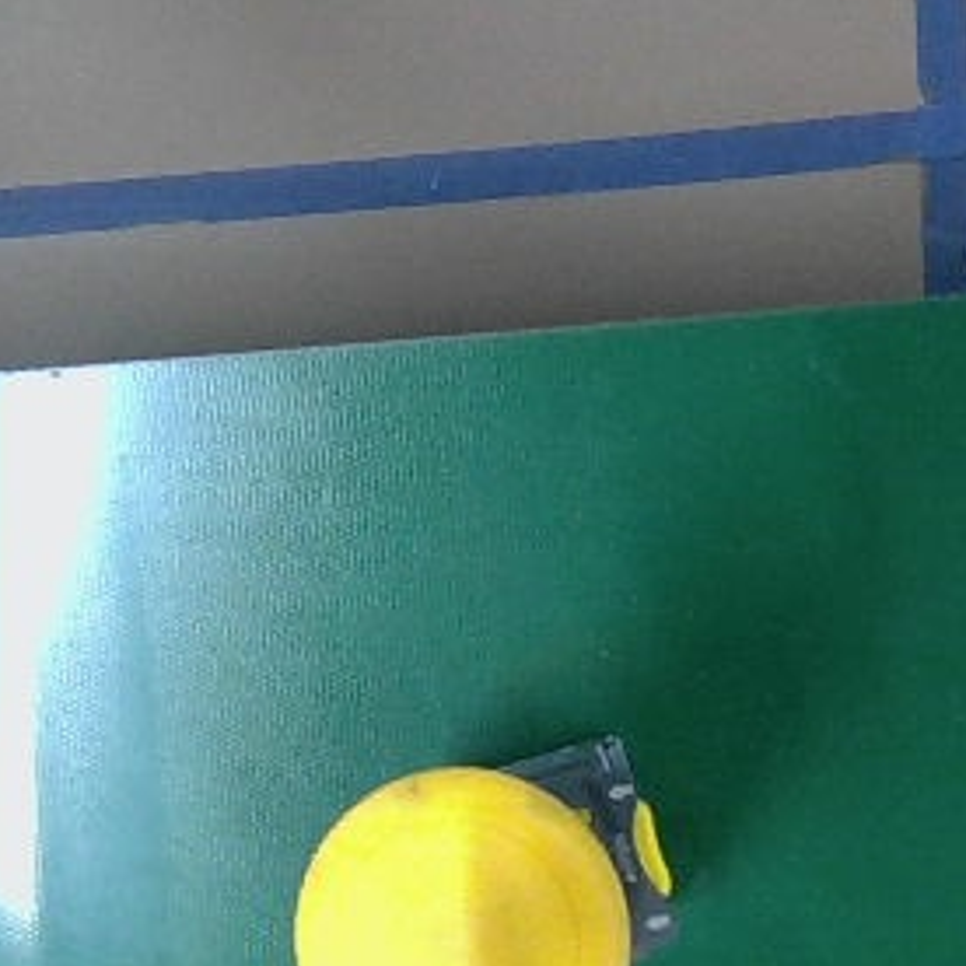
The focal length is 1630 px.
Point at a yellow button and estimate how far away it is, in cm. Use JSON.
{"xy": [460, 943], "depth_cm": 20.0}
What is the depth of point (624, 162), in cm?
31.8
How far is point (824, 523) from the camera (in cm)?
24.9
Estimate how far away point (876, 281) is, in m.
0.31
